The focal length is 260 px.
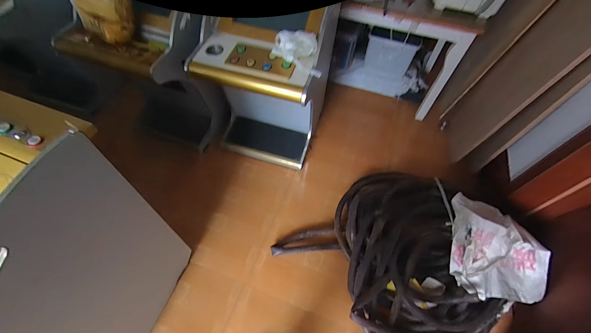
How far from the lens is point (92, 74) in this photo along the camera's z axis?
182.3 centimetres

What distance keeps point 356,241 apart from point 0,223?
117.4 cm

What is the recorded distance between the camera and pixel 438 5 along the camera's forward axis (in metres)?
1.396

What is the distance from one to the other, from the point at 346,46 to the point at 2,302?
6.354ft

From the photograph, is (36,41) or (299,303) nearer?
(299,303)

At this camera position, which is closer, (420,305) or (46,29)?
(420,305)

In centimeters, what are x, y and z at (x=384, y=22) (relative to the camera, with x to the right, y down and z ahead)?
(49.3, -79.4, 142.6)

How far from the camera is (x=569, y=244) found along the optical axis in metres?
1.051

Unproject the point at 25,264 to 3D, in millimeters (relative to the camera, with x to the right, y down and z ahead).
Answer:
(-562, 205, 540)

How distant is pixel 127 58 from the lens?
1.182 meters

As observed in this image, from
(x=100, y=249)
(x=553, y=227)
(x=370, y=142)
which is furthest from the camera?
(x=370, y=142)

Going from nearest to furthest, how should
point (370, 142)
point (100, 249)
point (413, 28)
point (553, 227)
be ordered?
point (100, 249) < point (553, 227) < point (413, 28) < point (370, 142)

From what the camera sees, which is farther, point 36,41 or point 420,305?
point 36,41

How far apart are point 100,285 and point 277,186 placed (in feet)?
3.066

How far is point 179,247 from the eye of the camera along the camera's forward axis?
1094mm

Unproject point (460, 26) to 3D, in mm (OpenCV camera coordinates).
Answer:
(887, -754, 1392)

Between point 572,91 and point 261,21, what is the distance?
4.573ft

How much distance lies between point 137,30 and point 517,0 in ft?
6.925

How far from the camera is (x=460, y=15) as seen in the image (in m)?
1.375

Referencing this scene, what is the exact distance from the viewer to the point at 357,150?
5.815 ft

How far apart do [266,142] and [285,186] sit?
32.2 centimetres

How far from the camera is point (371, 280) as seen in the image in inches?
46.05

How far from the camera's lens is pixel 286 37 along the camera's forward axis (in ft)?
3.656
